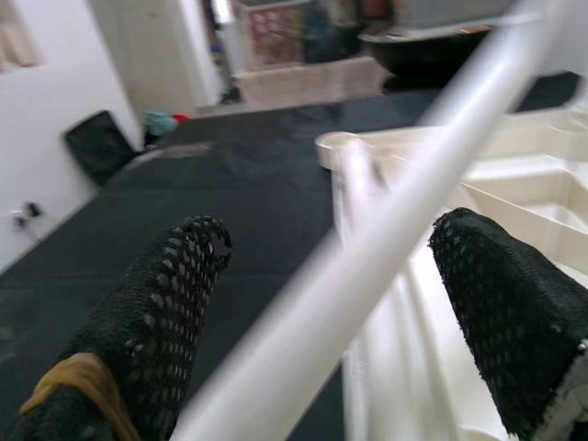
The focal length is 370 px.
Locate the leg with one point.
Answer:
[386,248]

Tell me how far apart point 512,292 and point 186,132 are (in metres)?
0.773

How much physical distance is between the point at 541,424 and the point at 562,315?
0.019 m

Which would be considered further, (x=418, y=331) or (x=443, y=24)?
(x=443, y=24)

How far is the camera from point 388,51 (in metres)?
0.866

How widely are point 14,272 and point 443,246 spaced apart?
46.4 cm

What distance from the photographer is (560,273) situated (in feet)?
0.218

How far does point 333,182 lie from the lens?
45.6cm

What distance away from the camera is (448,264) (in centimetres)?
9.0

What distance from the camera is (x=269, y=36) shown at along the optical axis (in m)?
1.165

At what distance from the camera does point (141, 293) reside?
0.211ft

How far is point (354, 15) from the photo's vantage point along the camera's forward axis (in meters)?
1.122

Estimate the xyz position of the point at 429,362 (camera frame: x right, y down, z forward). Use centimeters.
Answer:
(7.4, 7.9, 20.3)

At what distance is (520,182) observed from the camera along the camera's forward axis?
34.4cm

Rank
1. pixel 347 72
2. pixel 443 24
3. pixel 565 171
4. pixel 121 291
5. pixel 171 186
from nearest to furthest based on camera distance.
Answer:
pixel 121 291
pixel 565 171
pixel 171 186
pixel 443 24
pixel 347 72

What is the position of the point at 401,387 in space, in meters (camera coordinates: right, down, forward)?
(0.054, 0.085, 0.186)

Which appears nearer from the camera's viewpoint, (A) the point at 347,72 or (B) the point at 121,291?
(B) the point at 121,291

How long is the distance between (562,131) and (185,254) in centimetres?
47.0
